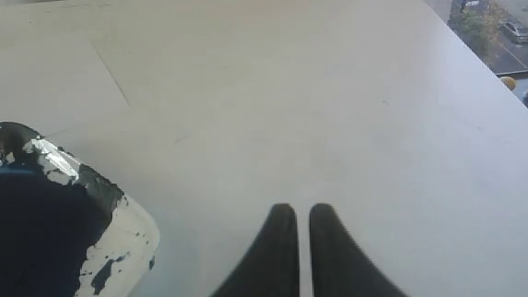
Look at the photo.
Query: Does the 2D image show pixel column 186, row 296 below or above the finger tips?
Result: Below.
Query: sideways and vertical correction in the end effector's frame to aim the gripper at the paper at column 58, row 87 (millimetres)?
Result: Left 245 mm; down 64 mm.
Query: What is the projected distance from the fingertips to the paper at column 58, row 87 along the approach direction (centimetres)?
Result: 36 cm.
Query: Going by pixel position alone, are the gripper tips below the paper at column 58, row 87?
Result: Yes.
